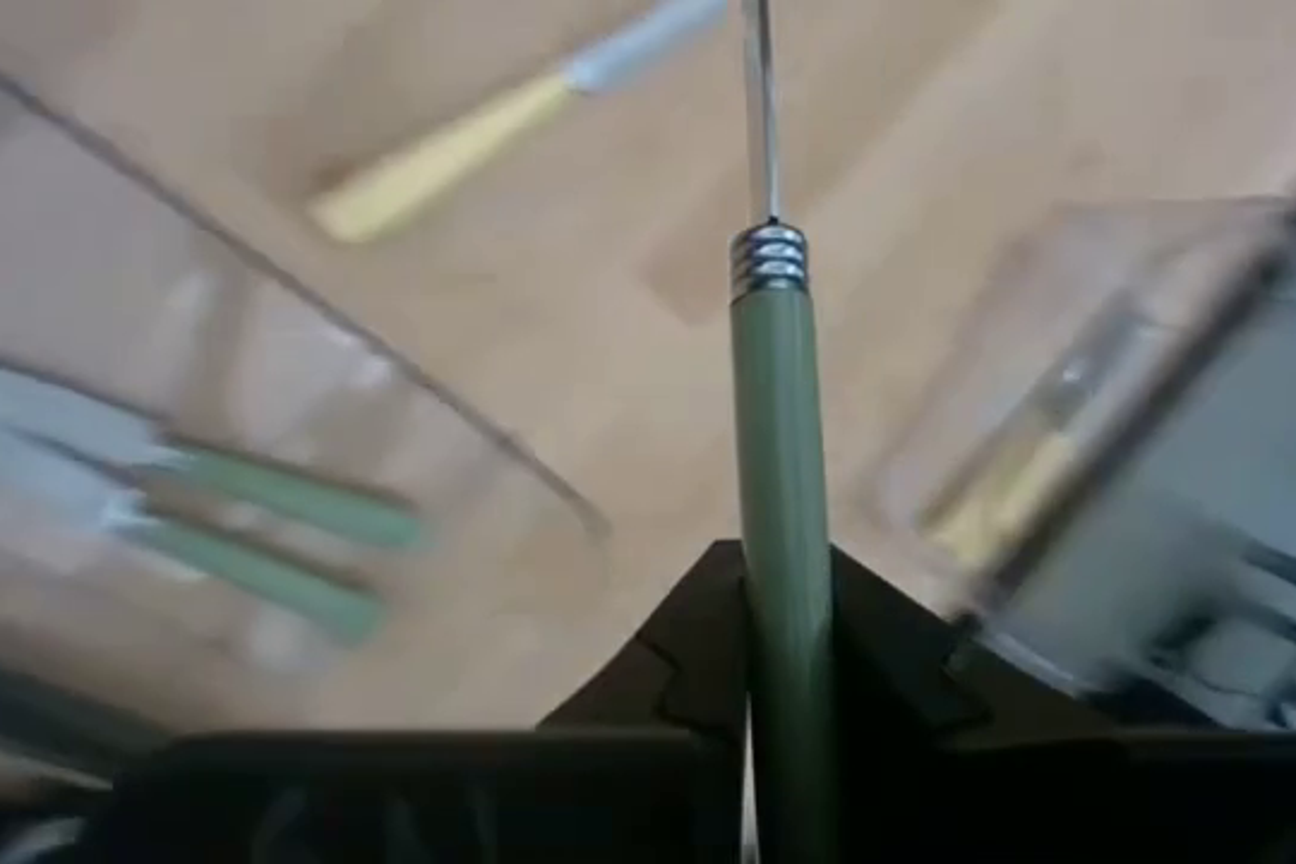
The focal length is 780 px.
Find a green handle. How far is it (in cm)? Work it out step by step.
Pixel: (339, 608)
Endpoints: (143, 516), (374, 627)
Size in the image = √((374 - 143)² + (627 - 516)²) = 256 px
Actual size ≈ 10.8 cm
Depth = focal length × actual size / size in the image = 780 × 10.8 / 256 = 32.9 cm
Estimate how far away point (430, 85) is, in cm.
30.0
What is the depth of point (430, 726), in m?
0.406
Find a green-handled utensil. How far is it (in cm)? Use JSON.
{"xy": [109, 433], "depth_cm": 29.5}
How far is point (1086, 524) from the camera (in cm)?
58.3
